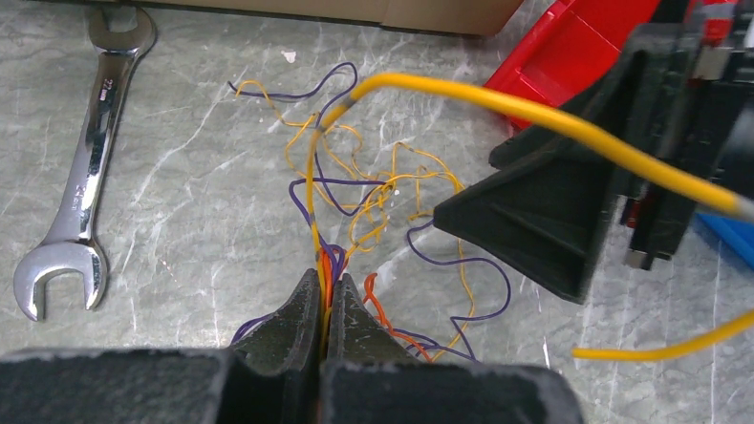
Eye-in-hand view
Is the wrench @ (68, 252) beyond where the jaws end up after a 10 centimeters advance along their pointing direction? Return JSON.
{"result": false}
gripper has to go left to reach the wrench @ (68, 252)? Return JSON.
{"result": true}
